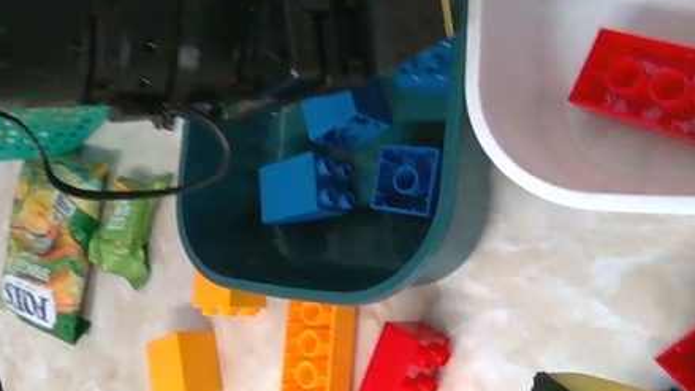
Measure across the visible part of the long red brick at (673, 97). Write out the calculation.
Actual size ≈ 3.3 cm
Endpoints: (663, 134), (689, 46)
Size in pixels = √((689 − 663)² + (134 − 46)²) = 92 px
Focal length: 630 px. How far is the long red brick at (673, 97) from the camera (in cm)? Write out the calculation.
Distance from the camera = focal length × actual size ÷ size in pixels = 630 × 3.3 ÷ 92 = 22.6 cm
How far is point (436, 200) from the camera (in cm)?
28.8
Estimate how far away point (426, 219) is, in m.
0.308
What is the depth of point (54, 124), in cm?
49.4
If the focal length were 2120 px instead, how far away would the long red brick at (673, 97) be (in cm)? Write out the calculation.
Distance from the camera = focal length × actual size ÷ size in pixels = 2120 × 3.3 ÷ 92 = 76.0 cm
